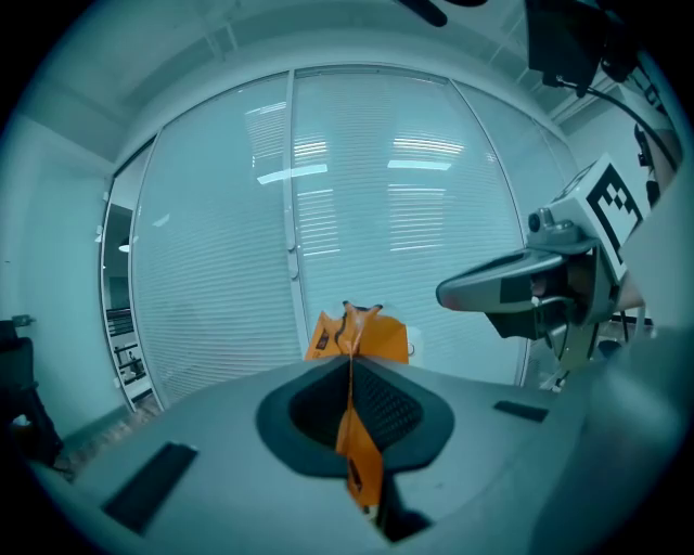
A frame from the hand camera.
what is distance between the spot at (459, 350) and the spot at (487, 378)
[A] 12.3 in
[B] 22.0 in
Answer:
[A]
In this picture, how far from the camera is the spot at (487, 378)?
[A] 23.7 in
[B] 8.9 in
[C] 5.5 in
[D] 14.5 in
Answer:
[A]
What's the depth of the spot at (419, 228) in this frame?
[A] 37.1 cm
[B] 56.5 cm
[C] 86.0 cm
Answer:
[B]
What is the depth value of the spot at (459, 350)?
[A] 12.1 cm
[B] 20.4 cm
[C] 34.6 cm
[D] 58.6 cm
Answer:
[D]
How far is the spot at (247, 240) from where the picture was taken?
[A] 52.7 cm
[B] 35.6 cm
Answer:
[A]
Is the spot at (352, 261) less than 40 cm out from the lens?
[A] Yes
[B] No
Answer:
[B]
